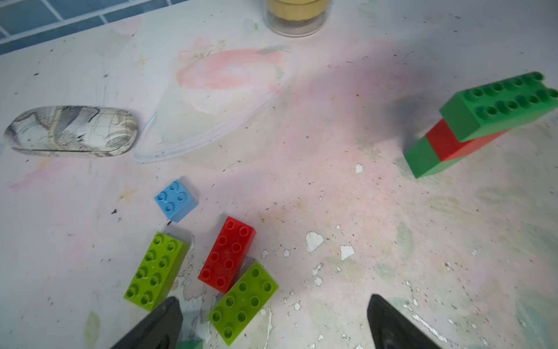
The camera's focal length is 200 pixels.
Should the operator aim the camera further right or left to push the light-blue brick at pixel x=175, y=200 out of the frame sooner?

right

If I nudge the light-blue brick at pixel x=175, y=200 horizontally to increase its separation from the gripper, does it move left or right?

left

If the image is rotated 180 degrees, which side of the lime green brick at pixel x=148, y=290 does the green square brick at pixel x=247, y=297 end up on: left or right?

left

